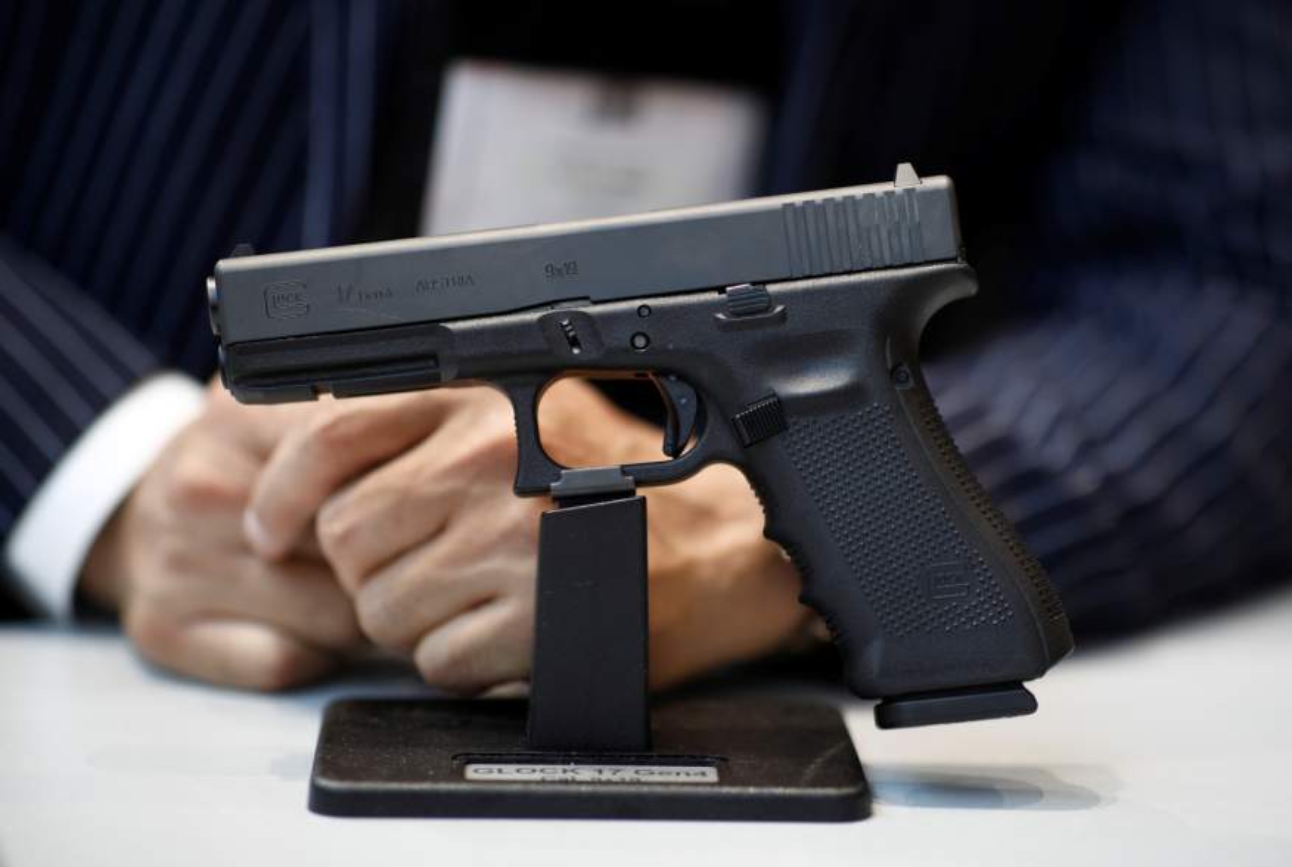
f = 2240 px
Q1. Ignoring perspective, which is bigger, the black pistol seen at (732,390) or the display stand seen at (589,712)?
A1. The black pistol

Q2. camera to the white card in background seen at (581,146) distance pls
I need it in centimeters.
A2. About 74.9 centimetres

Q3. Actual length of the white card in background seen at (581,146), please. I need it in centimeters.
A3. About 11.1 centimetres

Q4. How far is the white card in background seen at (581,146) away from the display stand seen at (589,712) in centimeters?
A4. About 25.7 centimetres

